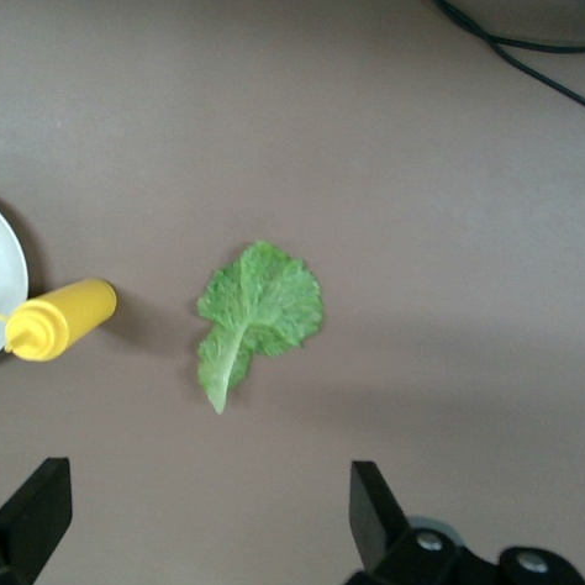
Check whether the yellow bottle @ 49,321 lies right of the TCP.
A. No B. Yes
A. No
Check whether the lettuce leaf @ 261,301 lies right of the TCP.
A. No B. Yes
B. Yes
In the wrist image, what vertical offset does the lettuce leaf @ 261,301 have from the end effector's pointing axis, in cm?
1.9 cm up
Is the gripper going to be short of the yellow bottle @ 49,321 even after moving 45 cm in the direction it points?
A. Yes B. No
B. No
